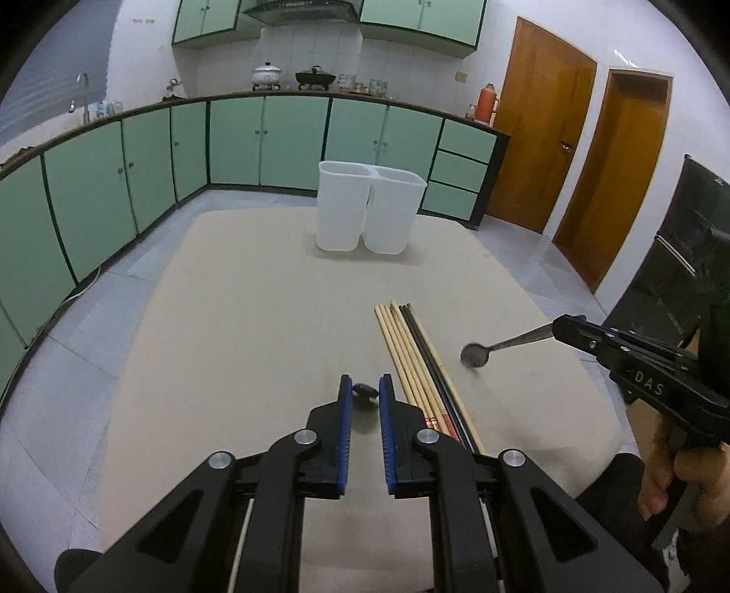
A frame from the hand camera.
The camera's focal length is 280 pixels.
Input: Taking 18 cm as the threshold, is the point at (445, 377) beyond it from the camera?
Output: Yes
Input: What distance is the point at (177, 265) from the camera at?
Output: 32.9 cm
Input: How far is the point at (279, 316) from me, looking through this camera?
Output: 29.5 cm
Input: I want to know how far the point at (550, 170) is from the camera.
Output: 192.0 cm
